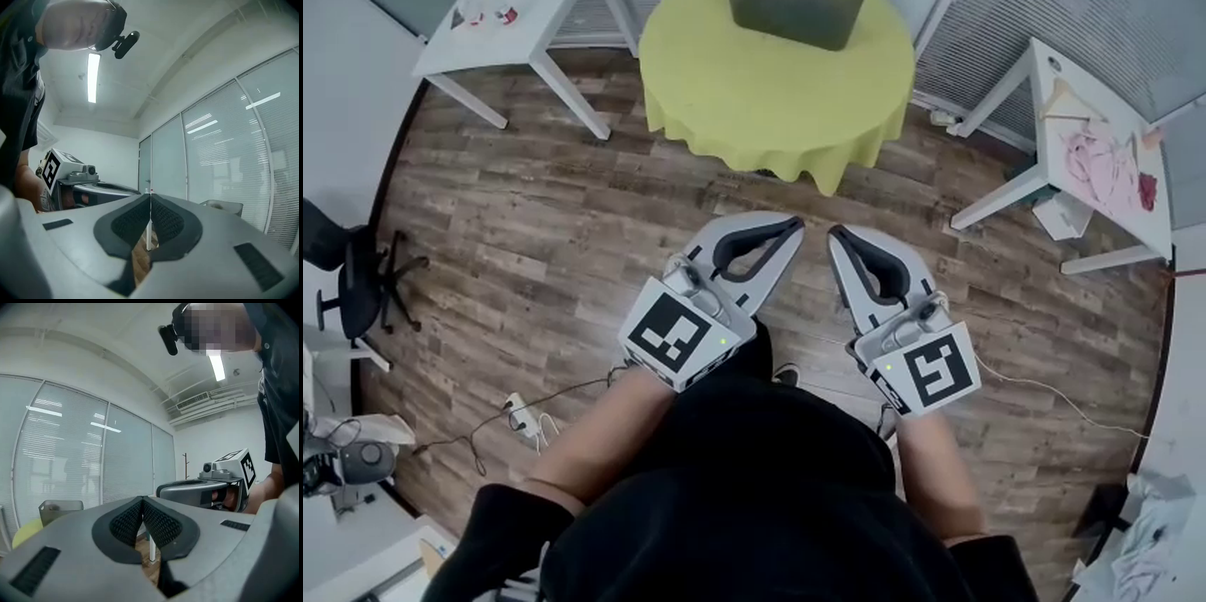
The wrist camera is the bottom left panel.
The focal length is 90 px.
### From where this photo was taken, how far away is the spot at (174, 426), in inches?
120.5 inches

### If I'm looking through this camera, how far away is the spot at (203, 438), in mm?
2487 millimetres

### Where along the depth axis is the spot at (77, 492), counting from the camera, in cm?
79.1 centimetres

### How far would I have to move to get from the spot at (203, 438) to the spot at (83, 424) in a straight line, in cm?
294.1 centimetres

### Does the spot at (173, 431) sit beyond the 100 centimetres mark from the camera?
Yes

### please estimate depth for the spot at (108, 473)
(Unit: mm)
1142 millimetres

